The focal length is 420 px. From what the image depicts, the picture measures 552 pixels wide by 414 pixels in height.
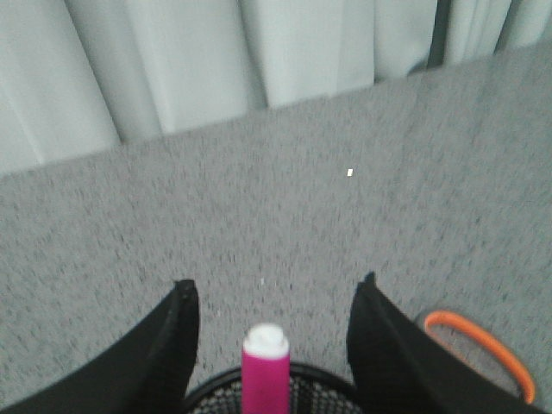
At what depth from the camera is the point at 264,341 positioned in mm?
131

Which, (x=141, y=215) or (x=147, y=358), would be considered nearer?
(x=147, y=358)

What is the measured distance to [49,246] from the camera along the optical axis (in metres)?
0.31

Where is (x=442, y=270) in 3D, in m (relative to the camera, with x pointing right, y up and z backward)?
(0.112, -0.055, -0.290)

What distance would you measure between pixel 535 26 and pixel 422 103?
0.24 m

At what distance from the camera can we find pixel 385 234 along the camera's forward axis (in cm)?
31.5

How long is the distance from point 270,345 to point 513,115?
404 millimetres

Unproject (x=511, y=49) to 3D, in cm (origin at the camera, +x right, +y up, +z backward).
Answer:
(29.6, 17.7, -54.3)

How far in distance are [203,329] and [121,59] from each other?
0.24 metres

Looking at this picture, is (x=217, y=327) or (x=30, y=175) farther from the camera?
(x=30, y=175)

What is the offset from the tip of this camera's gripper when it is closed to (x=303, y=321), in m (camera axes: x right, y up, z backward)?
(0.017, -0.048, -0.146)

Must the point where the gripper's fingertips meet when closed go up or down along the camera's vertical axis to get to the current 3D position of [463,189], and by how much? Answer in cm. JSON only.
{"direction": "up", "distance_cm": 3.4}

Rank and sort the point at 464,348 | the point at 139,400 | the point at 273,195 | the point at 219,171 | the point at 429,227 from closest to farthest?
the point at 139,400 → the point at 464,348 → the point at 429,227 → the point at 273,195 → the point at 219,171

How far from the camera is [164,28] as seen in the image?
0.35 m

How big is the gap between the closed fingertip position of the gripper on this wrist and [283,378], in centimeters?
2.8

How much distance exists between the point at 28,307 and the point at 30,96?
164 millimetres

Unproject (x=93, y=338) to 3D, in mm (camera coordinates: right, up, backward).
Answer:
(-110, -89, -257)

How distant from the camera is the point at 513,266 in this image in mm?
292

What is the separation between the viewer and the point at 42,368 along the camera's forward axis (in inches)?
9.59

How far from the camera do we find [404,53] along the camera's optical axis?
52.0 centimetres

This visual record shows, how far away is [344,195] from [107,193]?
0.640 ft

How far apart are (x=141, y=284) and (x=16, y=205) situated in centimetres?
14.0

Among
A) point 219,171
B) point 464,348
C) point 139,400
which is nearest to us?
point 139,400

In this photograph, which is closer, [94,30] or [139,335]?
[139,335]

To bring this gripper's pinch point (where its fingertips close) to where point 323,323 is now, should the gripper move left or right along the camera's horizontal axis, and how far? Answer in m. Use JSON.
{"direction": "right", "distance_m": 0.029}

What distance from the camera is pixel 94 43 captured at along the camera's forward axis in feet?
1.16

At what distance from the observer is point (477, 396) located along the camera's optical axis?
65mm
